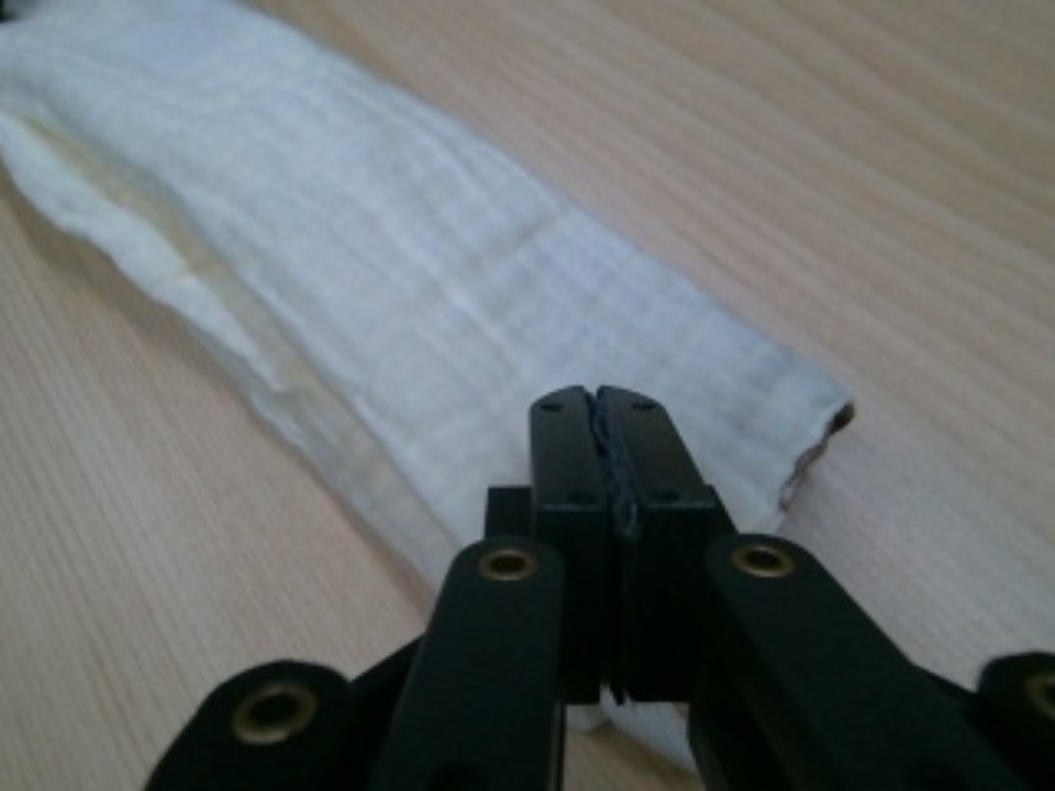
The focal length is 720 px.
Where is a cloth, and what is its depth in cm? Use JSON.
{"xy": [459, 281], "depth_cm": 13.3}
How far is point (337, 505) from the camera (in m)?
0.14
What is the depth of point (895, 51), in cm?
18.0
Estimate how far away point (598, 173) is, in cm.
17.1
